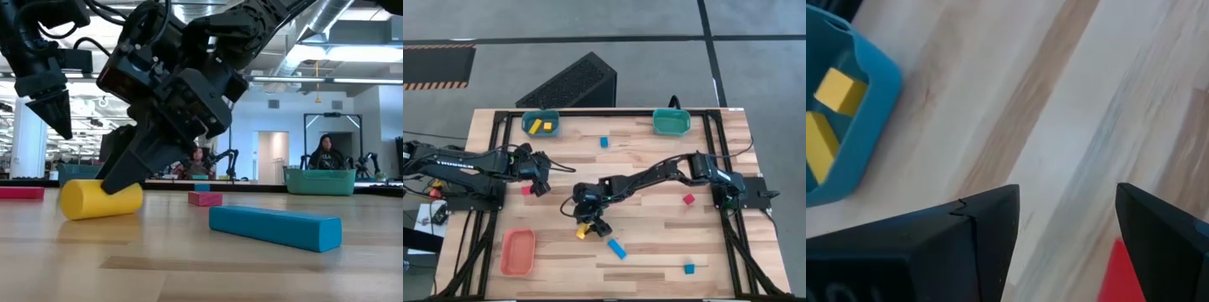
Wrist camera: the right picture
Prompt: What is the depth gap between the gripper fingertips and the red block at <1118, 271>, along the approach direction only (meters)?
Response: Approximately 0.051 m

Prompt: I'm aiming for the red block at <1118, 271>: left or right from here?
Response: Right

